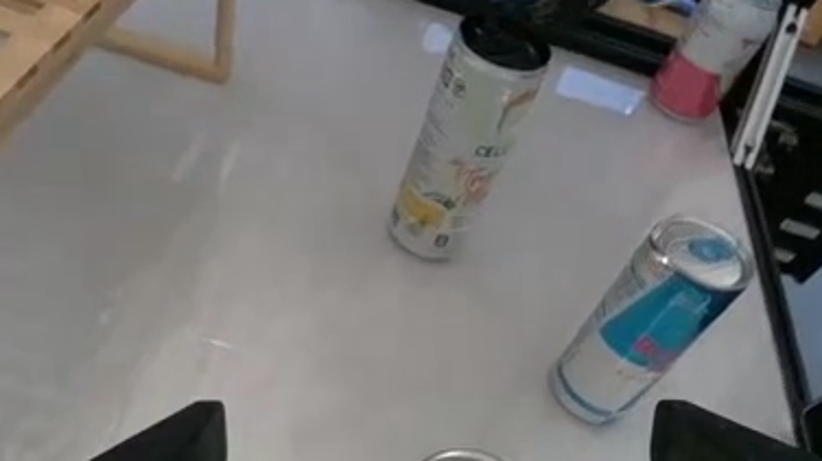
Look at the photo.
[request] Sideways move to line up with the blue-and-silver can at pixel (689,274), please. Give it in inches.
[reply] With respect to the gripper tips, the lateral displacement of the blue-and-silver can at pixel (689,274) is 5.6 inches to the right.
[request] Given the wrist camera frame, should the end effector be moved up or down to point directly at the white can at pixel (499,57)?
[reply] In this camera frame, the fingers aim at the white can at pixel (499,57) once they move up.
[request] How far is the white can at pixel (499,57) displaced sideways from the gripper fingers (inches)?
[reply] The arm's lateral step to align the jaws with the white can at pixel (499,57) is 2.3 inches to the right.
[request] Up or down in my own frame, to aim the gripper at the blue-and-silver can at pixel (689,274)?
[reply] In the tool frame, pointing straight at the blue-and-silver can at pixel (689,274) requires the gripper to move down.
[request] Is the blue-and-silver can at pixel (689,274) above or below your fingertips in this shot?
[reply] In the shot, the blue-and-silver can at pixel (689,274) is above the fingertips.
